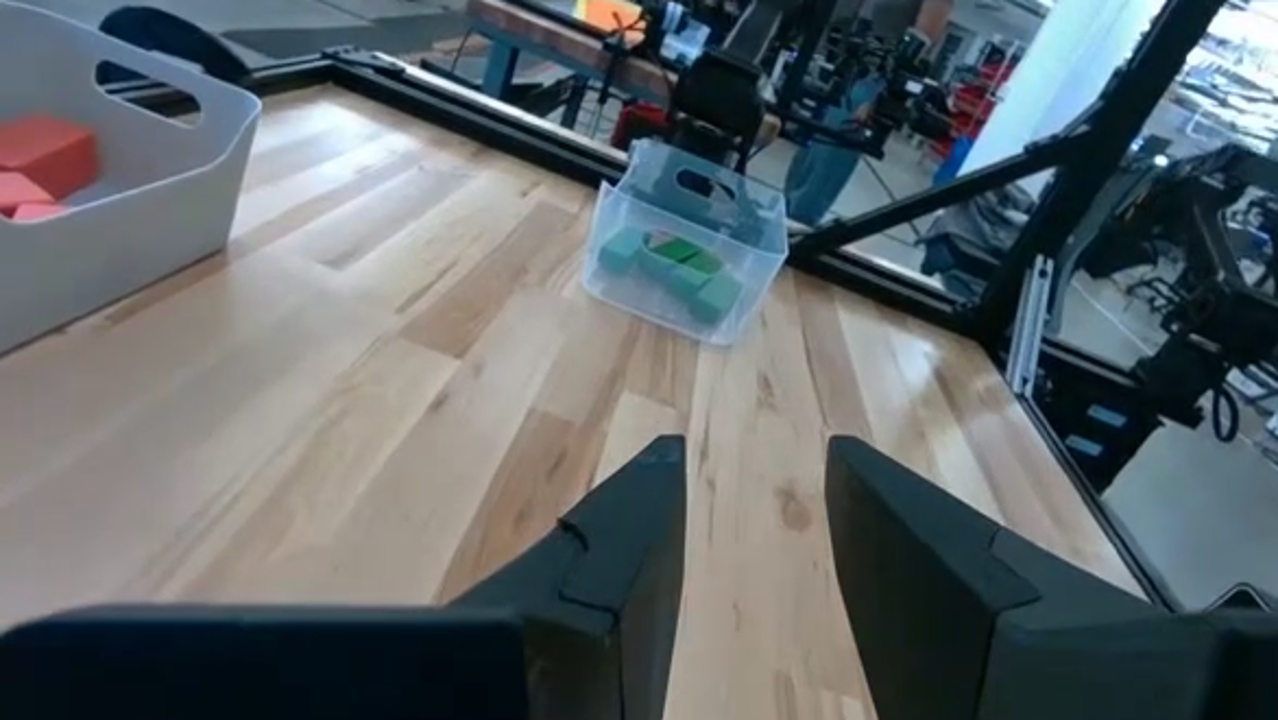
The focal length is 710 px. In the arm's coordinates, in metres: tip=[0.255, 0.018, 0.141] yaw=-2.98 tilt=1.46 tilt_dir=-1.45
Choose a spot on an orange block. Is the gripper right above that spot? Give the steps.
Orange block: pixel (46, 145)
Going straight down, the gripper lands: below the picture
Offset right in the picture ≈ -0.315 m
Offset up in the picture ≈ 0.266 m
Picture right, in the arm's axes = (cos(yaw), sin(yaw)) = (cos(-2.98), sin(-2.98)) = (-0.987, -0.161)
Picture up, in the arm's axes = (-sin(yaw), cos(yaw)) = (0.161, -0.987)
Move = offset right · picture right + offset up · picture up = -0.315 · (-0.987, -0.161) + 0.266 · (0.161, -0.987) = (0.354, -0.212) m
New position = tip + move = (0.255, 0.018) + (0.354, -0.212) = (0.609, -0.194) m
Length of the move = √(0.354² + (-0.212)²) = 0.413 m
Lined up (within 0.02 m)? 0.413 ≥ 0.02, so no
